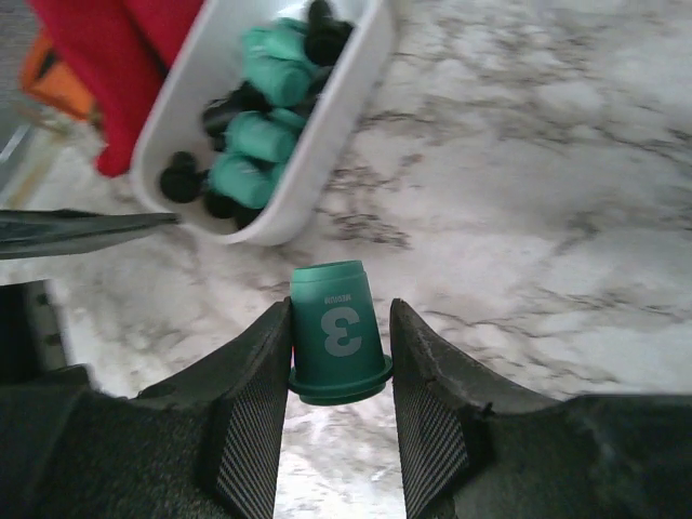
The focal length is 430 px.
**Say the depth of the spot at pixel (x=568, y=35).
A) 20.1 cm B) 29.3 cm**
B) 29.3 cm

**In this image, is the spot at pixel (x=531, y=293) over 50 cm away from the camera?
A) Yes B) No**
B) No

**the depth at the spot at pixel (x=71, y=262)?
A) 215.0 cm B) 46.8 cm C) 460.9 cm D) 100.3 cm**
B) 46.8 cm

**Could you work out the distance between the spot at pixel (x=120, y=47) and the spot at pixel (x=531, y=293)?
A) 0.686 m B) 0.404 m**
B) 0.404 m

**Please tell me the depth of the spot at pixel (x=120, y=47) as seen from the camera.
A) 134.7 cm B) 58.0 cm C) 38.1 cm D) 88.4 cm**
C) 38.1 cm

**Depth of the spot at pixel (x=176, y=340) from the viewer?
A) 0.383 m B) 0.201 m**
A) 0.383 m

